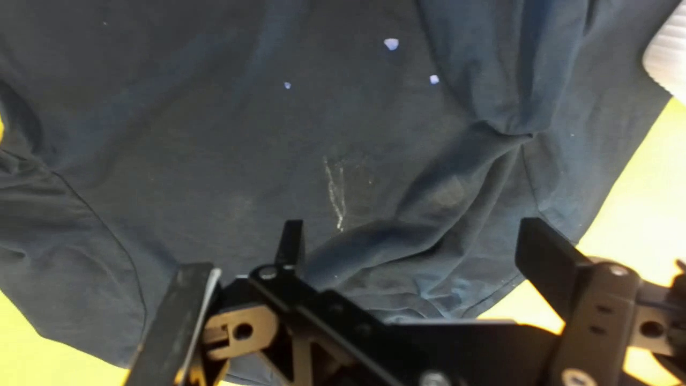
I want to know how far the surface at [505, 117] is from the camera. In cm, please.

In this image, the depth of the surface at [505, 117] is roughly 24.4 cm.

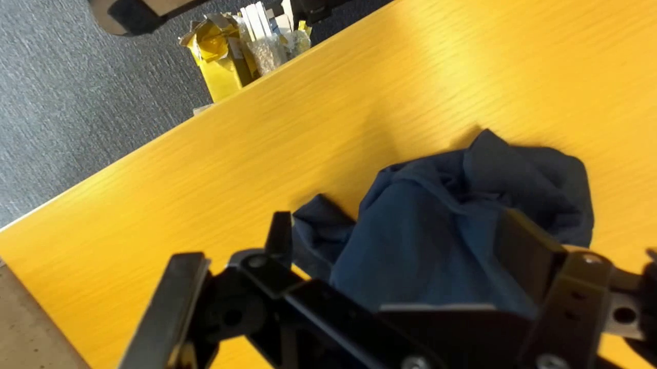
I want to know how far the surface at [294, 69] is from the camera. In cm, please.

In this image, the depth of the surface at [294, 69] is roughly 28.9 cm.

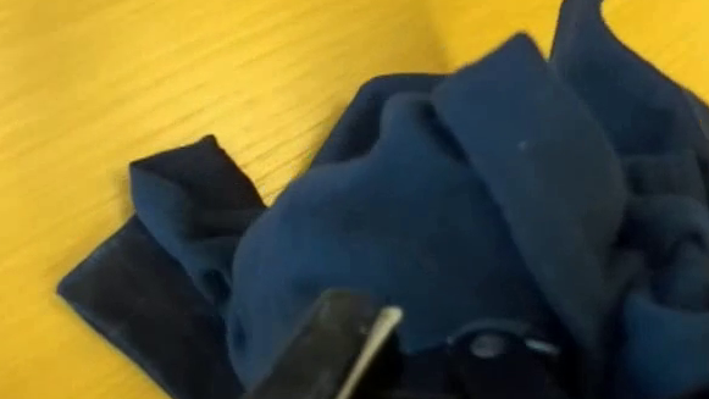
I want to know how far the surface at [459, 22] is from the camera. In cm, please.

In this image, the depth of the surface at [459, 22] is roughly 33.7 cm.

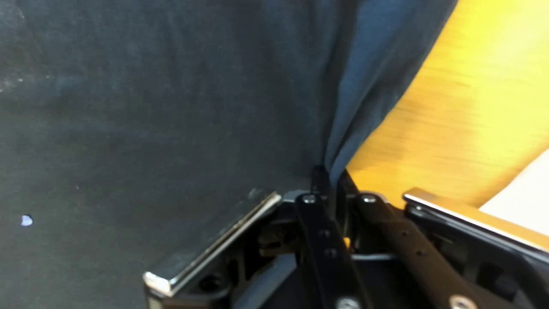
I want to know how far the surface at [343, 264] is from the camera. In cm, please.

In this image, the depth of the surface at [343, 264] is roughly 8.2 cm.

